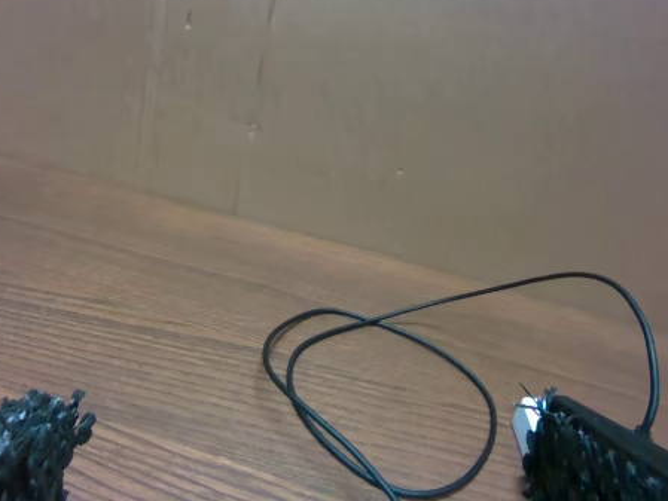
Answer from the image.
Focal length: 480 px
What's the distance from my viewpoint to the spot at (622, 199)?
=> 0.589 metres
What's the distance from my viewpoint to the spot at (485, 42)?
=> 0.542 metres
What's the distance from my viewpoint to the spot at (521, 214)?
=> 0.608 metres
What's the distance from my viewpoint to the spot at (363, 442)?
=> 0.345 metres
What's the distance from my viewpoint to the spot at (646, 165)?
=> 0.573 metres
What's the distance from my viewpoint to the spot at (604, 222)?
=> 0.601 metres
